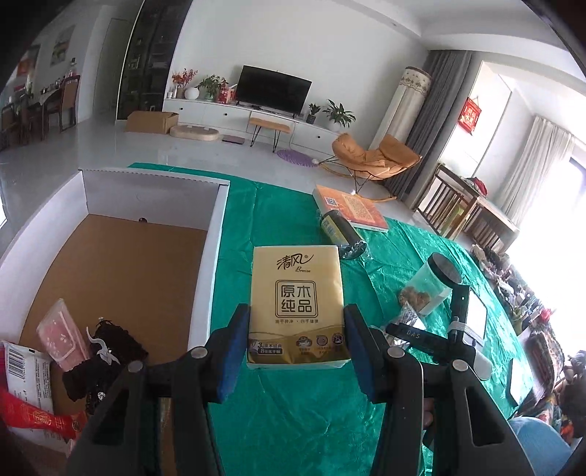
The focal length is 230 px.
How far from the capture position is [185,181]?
12.96 inches

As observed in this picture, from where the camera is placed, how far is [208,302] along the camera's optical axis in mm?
190

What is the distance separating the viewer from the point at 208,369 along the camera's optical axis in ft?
0.224

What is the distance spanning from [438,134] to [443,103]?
45.3 cm

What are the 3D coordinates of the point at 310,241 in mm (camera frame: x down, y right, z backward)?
(-23, 29, -491)

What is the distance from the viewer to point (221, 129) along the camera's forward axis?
8.147ft

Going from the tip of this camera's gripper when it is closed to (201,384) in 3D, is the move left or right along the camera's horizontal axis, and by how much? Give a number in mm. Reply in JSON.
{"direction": "left", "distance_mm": 31}

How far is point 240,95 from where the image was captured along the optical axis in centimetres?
235.1

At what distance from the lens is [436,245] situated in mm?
734

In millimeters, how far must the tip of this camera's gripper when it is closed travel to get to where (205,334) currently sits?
89

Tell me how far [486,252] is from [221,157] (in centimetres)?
233.0

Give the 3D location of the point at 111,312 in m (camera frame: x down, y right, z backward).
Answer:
(0.081, -0.248, -0.220)

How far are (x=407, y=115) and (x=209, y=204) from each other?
307.5 centimetres

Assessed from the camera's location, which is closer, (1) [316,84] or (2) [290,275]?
(2) [290,275]

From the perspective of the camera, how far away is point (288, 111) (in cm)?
257.2

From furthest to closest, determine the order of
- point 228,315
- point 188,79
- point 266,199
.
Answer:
point 188,79
point 266,199
point 228,315

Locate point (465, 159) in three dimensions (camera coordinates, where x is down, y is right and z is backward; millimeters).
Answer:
(-1211, 2211, -2163)

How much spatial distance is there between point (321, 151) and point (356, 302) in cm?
285.5

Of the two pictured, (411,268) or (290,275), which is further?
(411,268)

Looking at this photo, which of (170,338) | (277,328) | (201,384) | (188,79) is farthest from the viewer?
(188,79)

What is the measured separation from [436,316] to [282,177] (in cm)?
189.9

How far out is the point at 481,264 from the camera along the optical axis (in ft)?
3.009

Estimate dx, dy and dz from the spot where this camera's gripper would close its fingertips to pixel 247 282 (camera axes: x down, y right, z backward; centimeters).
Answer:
(1.5, -7.9, -22.6)

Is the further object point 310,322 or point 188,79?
point 188,79

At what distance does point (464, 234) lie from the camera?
288.4 centimetres

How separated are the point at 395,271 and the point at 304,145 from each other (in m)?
2.700

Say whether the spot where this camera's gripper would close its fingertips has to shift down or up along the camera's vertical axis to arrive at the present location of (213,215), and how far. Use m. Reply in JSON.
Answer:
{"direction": "up", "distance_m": 0.083}
